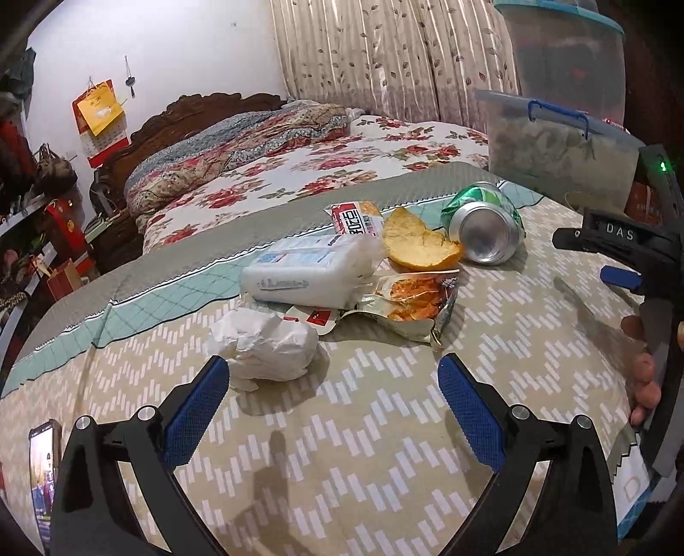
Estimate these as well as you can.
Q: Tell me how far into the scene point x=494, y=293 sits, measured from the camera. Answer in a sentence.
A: The camera's distance to point x=494, y=293 comes out to 191 millimetres.
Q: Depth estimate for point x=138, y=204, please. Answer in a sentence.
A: From the lens, point x=138, y=204 is about 948 millimetres away.
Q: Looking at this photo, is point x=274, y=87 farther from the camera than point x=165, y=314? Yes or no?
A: yes
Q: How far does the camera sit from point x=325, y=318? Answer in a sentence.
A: The depth of point x=325, y=318 is 190 millimetres.
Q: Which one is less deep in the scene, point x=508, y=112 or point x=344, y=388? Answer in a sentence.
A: In this photo, of point x=508, y=112 and point x=344, y=388, the one closer to the camera is point x=344, y=388.
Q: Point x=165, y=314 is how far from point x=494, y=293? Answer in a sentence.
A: A straight line from point x=494, y=293 to point x=165, y=314 would be 316 millimetres long.
